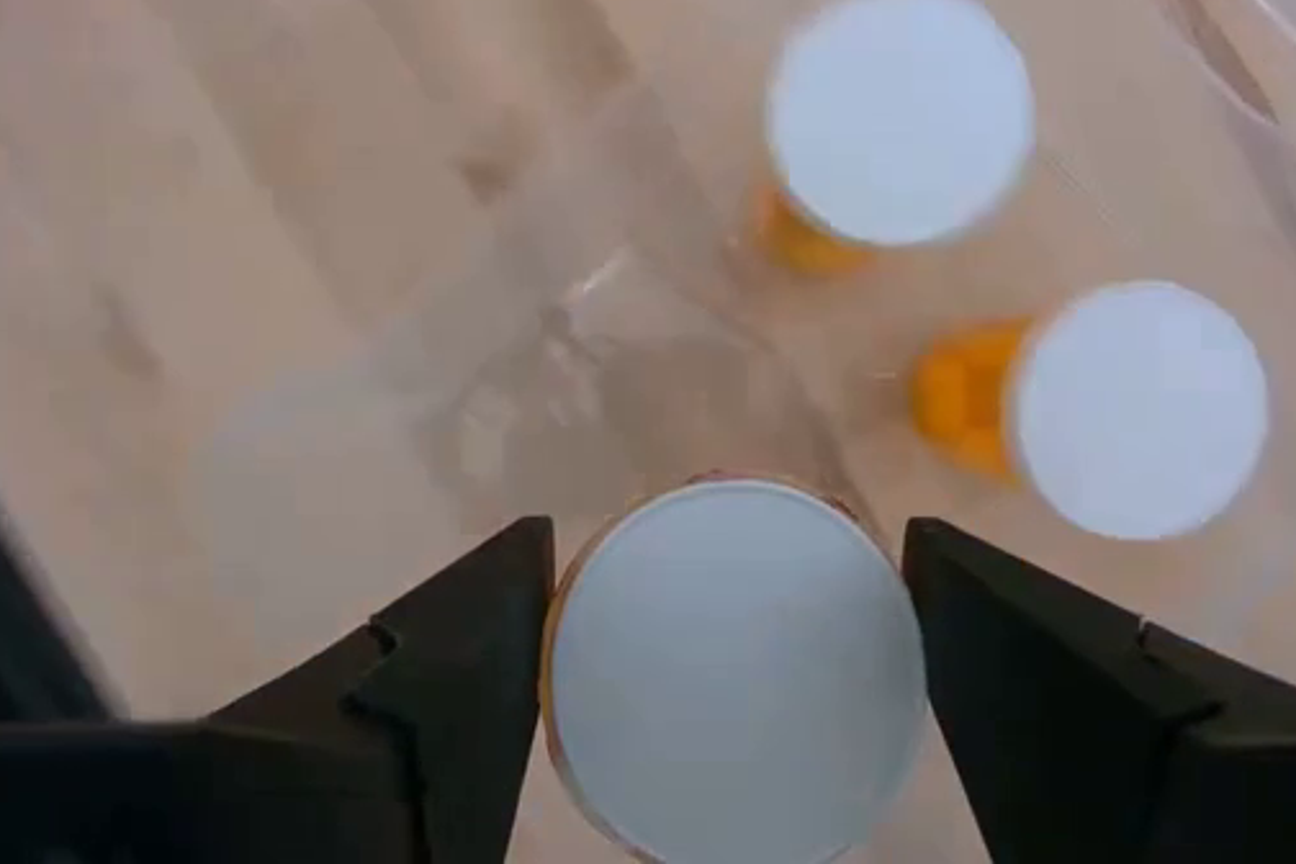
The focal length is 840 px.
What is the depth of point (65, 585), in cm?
21.6
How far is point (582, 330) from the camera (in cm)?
21.5
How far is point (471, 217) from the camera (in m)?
0.21
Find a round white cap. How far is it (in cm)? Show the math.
Location: (1137, 410)
Edge pixels: (1139, 281), (1139, 538)
Size in the image = 538 − 281 = 257 px
True size ≈ 4.6 cm
Depth = focal length × true size / size in the image = 840 × 4.6 / 257 = 15.0 cm
